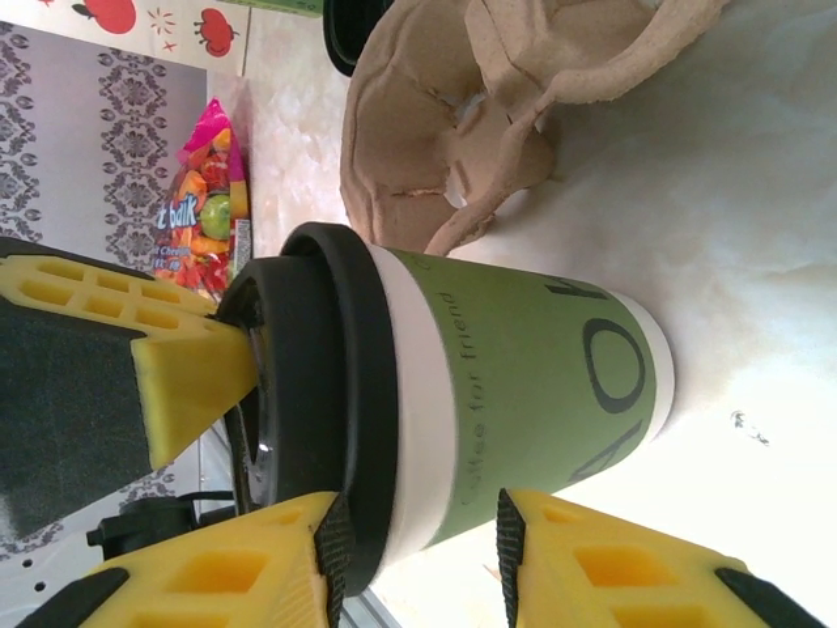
1. What's the approach-axis offset to the candy bag at <202, 242> from the fingertips?
~15.5 in
2. By how much, and which way, is the candy bag at <202, 242> off to the side of the gripper?
left 7.9 in
